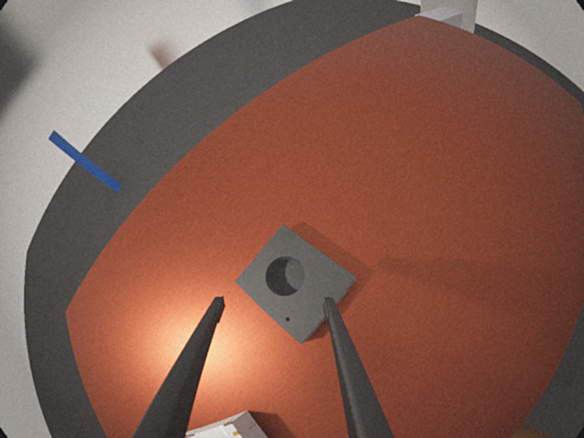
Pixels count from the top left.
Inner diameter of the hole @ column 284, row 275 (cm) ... 4
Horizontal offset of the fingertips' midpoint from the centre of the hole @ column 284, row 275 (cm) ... 3
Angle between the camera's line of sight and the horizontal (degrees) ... 61
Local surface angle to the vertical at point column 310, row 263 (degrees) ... 90
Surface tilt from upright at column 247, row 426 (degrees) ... 0
